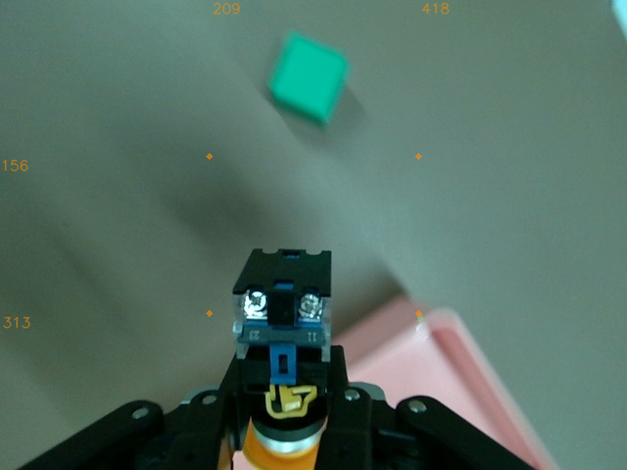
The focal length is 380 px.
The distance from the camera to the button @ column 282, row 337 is 12.2cm.
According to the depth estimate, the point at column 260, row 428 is 12.7cm from the camera.
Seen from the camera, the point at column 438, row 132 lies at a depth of 35.2cm.
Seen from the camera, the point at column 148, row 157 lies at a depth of 34.9cm.
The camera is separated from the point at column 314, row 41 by 34.4cm.
